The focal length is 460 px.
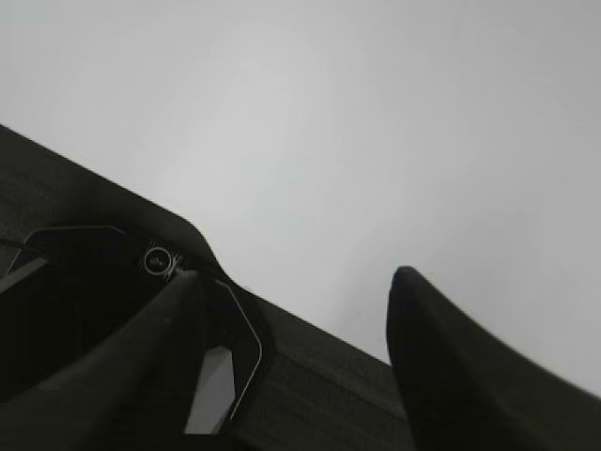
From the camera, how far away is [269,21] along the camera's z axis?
0.330 meters

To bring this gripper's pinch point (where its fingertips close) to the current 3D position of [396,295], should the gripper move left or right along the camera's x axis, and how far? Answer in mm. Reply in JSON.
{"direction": "right", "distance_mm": 24}

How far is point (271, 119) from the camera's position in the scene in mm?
326

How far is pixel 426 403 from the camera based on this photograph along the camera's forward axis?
0.093 meters

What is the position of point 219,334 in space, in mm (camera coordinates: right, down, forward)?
(-156, 235, 865)

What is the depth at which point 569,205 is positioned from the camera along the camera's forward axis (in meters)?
0.322

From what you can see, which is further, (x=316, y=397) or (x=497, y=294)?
(x=316, y=397)

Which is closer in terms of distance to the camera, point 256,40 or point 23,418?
point 23,418

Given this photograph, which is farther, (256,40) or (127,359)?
(256,40)

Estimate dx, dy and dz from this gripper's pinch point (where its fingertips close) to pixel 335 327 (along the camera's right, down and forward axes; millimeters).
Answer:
(24, 56, 194)

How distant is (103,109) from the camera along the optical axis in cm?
32.6

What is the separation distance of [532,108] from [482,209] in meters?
0.080

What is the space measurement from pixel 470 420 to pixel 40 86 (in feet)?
1.153

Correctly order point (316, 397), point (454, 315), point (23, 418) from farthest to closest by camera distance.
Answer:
point (316, 397) > point (454, 315) > point (23, 418)

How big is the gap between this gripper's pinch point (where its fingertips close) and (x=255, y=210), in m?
0.204

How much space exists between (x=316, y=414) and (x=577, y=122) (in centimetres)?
81.3

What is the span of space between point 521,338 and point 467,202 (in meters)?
0.099

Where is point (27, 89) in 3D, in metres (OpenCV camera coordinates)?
(-0.193, -0.083, 0.327)

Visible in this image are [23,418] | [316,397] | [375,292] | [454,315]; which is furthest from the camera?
[316,397]

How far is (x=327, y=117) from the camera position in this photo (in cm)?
32.6

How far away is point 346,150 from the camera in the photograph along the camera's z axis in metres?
0.324

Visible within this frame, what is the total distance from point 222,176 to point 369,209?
106 millimetres

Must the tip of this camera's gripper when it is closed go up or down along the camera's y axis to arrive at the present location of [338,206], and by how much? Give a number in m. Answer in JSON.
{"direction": "up", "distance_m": 0.027}

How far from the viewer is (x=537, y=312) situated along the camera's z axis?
317 millimetres

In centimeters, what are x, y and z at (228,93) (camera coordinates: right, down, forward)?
(-5.2, -8.1, 32.7)

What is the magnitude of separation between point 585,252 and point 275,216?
0.215 meters

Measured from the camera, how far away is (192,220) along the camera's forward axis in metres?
0.321
